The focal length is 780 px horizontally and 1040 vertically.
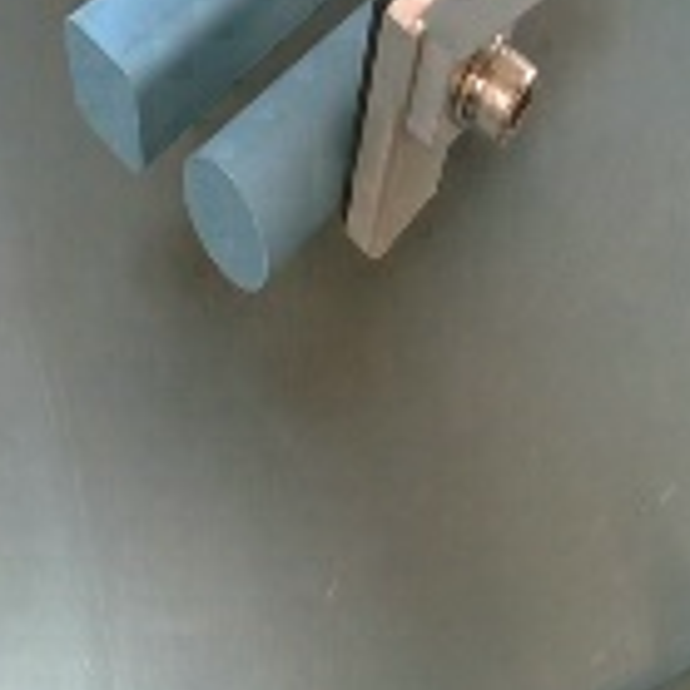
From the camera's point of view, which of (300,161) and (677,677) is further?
(677,677)

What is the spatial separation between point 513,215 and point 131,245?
9.5cm

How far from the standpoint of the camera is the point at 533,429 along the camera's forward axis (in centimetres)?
17.7

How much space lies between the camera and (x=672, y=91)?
8.97 inches

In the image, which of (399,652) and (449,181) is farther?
(449,181)

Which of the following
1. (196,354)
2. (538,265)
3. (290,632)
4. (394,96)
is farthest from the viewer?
(538,265)

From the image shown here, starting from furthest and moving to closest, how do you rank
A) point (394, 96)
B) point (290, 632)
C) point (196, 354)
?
point (196, 354) > point (290, 632) > point (394, 96)

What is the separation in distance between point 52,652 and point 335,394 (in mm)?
70

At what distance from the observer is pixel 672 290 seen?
19.8cm

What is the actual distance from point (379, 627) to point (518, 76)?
0.270 feet

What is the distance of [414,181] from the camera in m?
0.137

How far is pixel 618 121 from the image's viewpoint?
0.722ft

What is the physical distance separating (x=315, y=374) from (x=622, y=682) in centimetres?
7.3

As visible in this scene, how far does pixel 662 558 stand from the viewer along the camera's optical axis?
17.0 centimetres

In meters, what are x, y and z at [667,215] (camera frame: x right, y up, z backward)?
(0.080, 0.025, -0.208)

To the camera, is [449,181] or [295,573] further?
[449,181]

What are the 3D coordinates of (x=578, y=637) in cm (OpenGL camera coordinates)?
(4.3, -4.1, -16.0)

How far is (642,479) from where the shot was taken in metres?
0.176

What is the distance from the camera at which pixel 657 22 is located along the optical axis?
239 millimetres

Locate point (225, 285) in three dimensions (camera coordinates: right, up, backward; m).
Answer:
(-0.028, 0.011, -0.181)

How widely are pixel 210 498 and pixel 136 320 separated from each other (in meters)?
0.037

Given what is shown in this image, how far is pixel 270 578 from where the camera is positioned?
6.12 inches

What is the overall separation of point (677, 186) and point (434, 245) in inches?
2.64
